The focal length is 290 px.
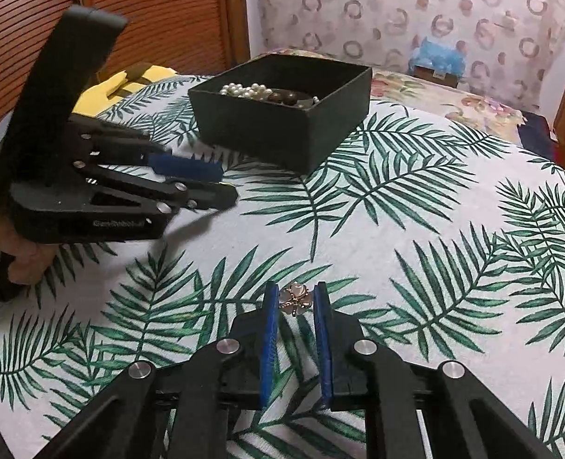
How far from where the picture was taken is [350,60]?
6.016ft

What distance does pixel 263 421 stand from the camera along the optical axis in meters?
0.110

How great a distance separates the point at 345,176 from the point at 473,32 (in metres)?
2.006

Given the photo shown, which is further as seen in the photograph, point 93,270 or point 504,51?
point 504,51

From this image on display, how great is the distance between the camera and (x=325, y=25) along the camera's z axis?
1711 millimetres

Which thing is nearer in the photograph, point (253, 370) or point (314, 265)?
point (253, 370)

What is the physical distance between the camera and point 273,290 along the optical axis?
116mm

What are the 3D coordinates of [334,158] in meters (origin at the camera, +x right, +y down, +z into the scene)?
(0.043, -0.059, 0.234)

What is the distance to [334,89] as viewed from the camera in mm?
277

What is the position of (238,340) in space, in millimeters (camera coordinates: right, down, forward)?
(-14, 35, 85)

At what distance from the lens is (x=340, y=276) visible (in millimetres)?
160

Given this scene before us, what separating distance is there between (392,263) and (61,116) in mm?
191

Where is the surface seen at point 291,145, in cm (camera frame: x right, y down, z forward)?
(0.6, -6.2, 20.6)

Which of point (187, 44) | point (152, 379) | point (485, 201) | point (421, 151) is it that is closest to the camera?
point (152, 379)

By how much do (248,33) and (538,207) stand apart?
7.984 ft

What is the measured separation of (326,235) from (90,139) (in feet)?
0.546

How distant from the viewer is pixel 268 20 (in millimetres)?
1856

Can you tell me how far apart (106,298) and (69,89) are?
128mm

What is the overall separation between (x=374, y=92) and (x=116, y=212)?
113.9cm

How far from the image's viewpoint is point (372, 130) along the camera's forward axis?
0.860 ft

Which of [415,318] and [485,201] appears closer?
[415,318]

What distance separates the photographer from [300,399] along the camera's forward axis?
0.116 m

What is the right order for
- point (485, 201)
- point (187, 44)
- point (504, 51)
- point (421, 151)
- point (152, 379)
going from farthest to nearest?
1. point (504, 51)
2. point (187, 44)
3. point (421, 151)
4. point (485, 201)
5. point (152, 379)
